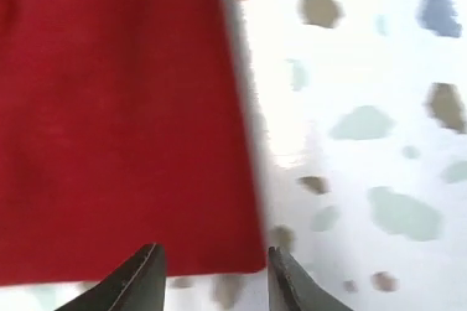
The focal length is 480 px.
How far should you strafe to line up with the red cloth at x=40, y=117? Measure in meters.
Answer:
0.074 meters to the left
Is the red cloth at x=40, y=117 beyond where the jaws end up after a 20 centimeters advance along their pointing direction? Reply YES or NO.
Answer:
NO
